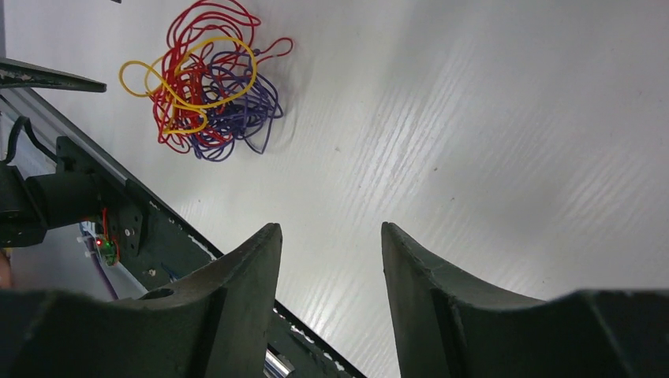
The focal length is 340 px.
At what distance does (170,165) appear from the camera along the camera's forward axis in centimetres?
34.7

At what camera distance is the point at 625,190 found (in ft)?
0.538

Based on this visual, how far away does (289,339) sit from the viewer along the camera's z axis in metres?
0.305

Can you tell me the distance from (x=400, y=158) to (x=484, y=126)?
2.10 inches

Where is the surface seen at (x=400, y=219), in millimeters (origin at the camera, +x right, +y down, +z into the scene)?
(45, 19, 228)

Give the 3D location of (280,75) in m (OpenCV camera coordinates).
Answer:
(-0.039, -0.086, 0.255)

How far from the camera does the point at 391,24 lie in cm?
20.6

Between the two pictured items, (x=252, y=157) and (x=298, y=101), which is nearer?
(x=298, y=101)

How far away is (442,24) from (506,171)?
0.297 ft

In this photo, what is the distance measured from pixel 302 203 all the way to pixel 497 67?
16.0cm

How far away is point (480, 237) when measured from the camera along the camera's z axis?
20.3cm

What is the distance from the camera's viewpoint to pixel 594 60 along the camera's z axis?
0.161 meters

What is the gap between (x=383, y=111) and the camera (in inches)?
8.64

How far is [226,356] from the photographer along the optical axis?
0.243 ft

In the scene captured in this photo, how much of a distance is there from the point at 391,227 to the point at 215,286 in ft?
0.253

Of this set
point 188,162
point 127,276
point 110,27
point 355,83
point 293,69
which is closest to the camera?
point 355,83

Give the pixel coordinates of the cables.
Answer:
[207,83]

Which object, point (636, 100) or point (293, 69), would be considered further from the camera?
point (293, 69)
